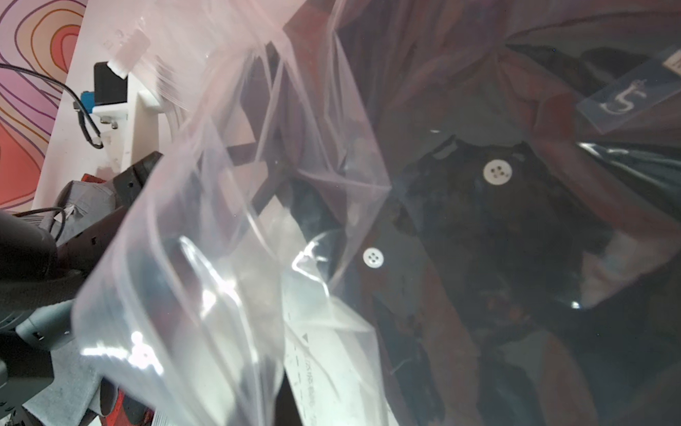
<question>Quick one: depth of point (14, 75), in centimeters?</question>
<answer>51.7 cm.</answer>
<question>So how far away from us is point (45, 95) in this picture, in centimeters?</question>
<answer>56.9 cm.</answer>
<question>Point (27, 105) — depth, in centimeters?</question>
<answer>54.6 cm.</answer>
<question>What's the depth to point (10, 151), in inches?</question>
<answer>21.1 in.</answer>
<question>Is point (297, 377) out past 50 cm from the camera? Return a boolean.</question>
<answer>False</answer>
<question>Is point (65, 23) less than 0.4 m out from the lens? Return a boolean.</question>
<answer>False</answer>
